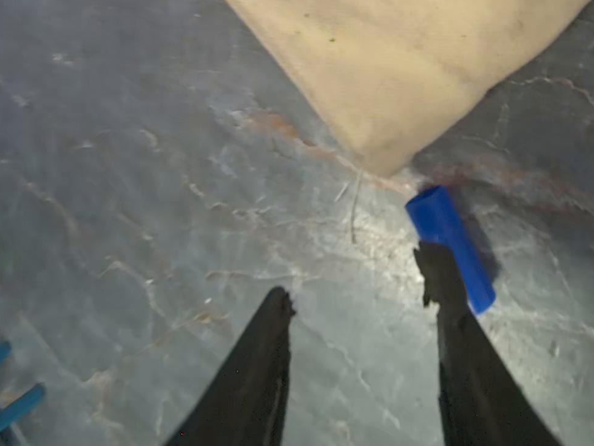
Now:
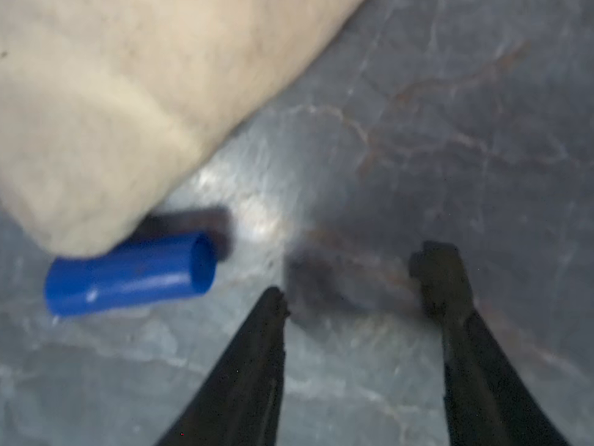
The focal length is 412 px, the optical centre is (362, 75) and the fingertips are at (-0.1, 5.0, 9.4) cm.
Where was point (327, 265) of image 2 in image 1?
[556, 209]
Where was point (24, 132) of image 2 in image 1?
[345, 89]
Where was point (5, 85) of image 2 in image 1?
[332, 59]
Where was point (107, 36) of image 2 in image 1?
[405, 25]
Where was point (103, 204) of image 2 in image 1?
[399, 137]
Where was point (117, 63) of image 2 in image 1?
[411, 42]
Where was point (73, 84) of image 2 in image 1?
[378, 57]
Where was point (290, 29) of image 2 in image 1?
[545, 12]
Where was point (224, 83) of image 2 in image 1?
[492, 52]
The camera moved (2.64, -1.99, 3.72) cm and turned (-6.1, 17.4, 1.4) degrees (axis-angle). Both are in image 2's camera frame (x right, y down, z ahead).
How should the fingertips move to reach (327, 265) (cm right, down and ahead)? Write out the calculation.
Same point in image 1: (556, 209)
Lens distortion: small
Corrected for the turn = (556, 209) rotated by (6.1, -17.4, -1.4) degrees = (418, 150)
Shift in y = 150 - 265 = -115 px
Pixels from centre = 150 - 75 = 75 px
Depth = (focal length * move down - pixels from centre * move ahead) / shift = (412 * (-1.99) - 75 * 3.72) / (-115) = (-819.88 - 279) / (-115) = -1098.88 / (-115) = 9.6 cm
Right of the camera: about -0.8 cm
Down from the camera: about 4.1 cm
From the fingertips = (right, down, depth) - fingertips = (-0.8, 4.1, 9.6) - (-0.1, 5.0, 9.4) = (-0.7, -0.9, 0.2) cm
Is that point where the fingertips would close? maybe
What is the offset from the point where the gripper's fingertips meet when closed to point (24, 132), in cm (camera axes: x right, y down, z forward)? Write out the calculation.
Same point in image 1: (345, 89)
Lens distortion: small
Corrected for the turn = (345, 89) rotated by (6.1, -17.4, -1.4) degrees = (214, 46)
Shift in x = 214 - 24 = 190 px
Pixels from centre = 214 - 362 = -148 px
Depth = (focal length * move right - pixels from centre * move ahead) / shift = (412 * 2.64 - (-148) * 3.72) / 190 = (1087.68 - (-550.56)) / 190 = 1638.24 / 190 = 8.6 cm
Right of the camera = (x - centre x) * depth / focal length = (24 - 362) * 8.6 / 412 = -7.1 cm
Down from the camera = (y - centre y) * depth / focal length = (132 - 75) * 8.6 / 412 = 1.2 cm
From the fingertips = (right, down, depth) - fingertips = (-7.1, 1.2, 8.6) - (-0.1, 5.0, 9.4) = (-7.0, -3.8, -0.8) cm
Is that point where the fingertips would close? no
